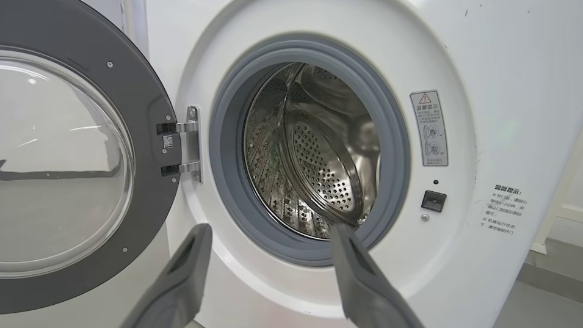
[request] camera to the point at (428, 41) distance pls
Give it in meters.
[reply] Approximately 0.33 m.
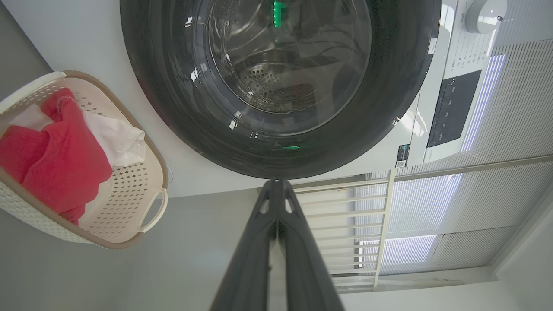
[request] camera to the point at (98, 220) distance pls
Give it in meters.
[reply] Approximately 0.46 m.
